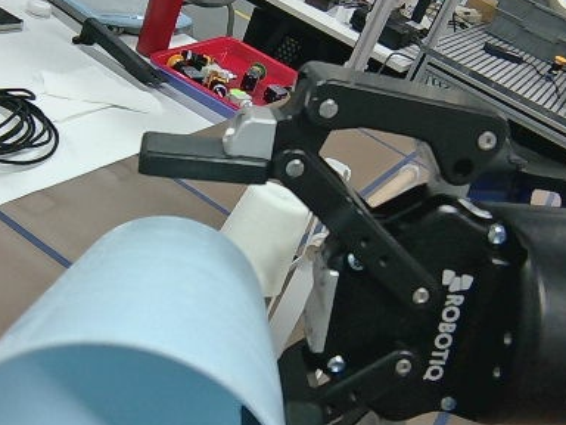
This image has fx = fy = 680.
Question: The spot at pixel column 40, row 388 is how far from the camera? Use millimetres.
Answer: 166

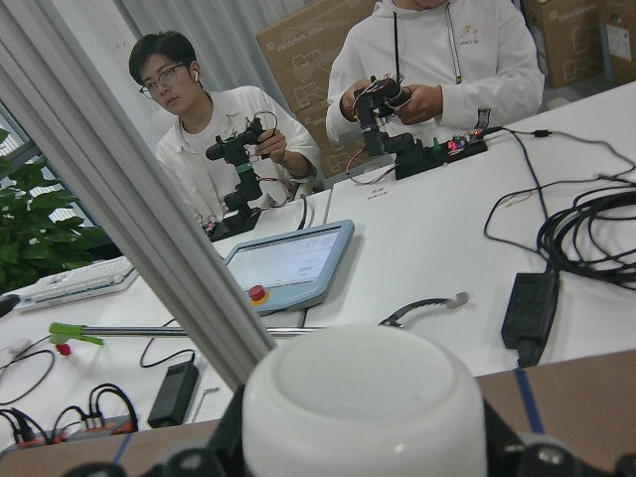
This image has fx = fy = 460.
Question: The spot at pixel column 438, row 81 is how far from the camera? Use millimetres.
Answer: 1259

